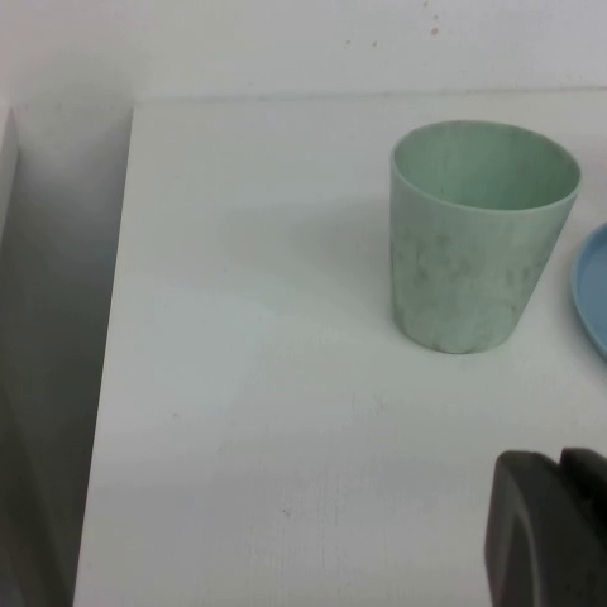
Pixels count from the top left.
- Is the breadth of the pale green cup smaller than 4 centimeters?
- no
- What is the length of the pale green cup at its widest or tallest, whichever is longer?
- 10.9 centimeters
- Work out how far the pale green cup is from the camera's viewpoint.
- 30.9 centimeters
